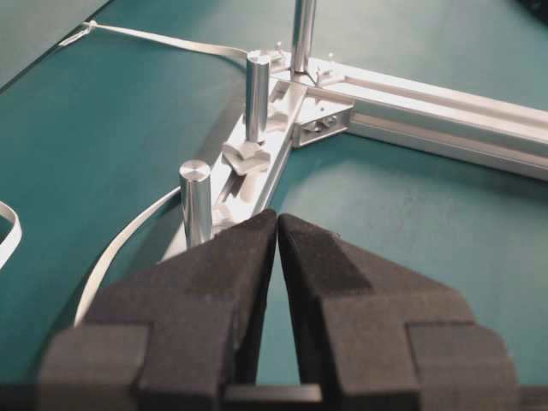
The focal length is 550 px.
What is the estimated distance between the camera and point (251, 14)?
0.450 meters

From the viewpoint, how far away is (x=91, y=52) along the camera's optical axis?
15.64 inches

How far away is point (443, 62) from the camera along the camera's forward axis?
42.0 cm

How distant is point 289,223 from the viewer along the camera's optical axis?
5.73 inches

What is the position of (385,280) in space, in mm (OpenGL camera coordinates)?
(22, -14, -100)

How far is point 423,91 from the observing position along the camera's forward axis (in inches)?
12.69

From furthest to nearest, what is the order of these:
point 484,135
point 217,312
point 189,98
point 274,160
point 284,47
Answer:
point 284,47
point 189,98
point 484,135
point 274,160
point 217,312

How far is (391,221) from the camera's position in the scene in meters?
0.303

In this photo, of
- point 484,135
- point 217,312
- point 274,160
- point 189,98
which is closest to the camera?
point 217,312

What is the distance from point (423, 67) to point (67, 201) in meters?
0.275

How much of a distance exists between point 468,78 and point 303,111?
164 millimetres

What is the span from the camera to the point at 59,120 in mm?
343

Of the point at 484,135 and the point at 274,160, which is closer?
the point at 274,160

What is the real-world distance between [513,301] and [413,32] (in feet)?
0.852

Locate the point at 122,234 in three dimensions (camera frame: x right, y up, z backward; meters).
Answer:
(-0.071, -0.016, -0.274)

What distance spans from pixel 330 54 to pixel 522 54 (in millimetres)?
167

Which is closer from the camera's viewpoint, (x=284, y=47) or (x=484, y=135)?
(x=484, y=135)

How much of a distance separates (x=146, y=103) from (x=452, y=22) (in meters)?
0.275

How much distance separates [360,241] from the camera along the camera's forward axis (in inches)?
11.45

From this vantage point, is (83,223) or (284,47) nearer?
(83,223)

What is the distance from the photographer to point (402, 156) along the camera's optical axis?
1.113 feet

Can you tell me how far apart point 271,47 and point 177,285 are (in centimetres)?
34.8

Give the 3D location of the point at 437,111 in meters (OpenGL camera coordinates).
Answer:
(0.101, 0.052, -0.316)
